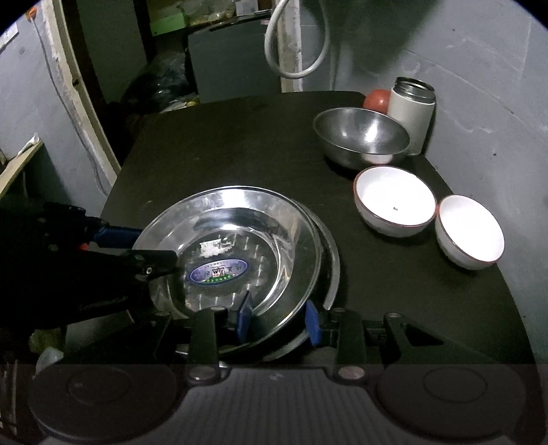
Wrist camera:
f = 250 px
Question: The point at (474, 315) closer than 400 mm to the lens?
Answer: yep

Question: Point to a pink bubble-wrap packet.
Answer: not found

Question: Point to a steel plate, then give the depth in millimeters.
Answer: (239, 225), 207 mm

